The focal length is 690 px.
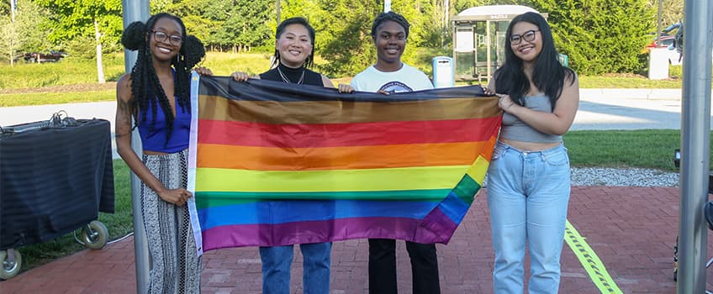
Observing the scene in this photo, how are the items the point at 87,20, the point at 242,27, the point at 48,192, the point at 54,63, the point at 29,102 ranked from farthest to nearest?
the point at 242,27
the point at 54,63
the point at 87,20
the point at 29,102
the point at 48,192

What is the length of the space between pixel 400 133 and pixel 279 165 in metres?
0.79

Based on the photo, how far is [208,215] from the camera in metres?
4.06

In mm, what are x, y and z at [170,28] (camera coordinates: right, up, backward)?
(-988, 631, -3678)

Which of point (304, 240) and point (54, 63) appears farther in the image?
point (54, 63)

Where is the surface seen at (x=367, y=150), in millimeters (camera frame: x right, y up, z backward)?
(72, -24, -4379)

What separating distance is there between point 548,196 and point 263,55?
133 feet

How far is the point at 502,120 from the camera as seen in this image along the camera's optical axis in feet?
13.1

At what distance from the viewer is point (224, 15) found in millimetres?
57750

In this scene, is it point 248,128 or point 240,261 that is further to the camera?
point 240,261

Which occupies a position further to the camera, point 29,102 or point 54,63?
point 54,63

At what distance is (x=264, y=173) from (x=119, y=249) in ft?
9.59

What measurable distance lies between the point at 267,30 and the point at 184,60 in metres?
51.2

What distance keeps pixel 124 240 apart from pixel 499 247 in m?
4.22

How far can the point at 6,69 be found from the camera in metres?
33.2

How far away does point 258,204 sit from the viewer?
421 centimetres

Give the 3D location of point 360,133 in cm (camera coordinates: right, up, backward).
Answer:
(2, 9, -437)

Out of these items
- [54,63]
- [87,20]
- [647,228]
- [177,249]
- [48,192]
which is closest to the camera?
[177,249]

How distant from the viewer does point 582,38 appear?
29.7m

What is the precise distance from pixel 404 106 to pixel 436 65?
14.6 meters

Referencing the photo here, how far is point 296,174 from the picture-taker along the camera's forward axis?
4.24 meters

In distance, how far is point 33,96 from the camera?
2448 centimetres

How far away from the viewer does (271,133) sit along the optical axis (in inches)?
167
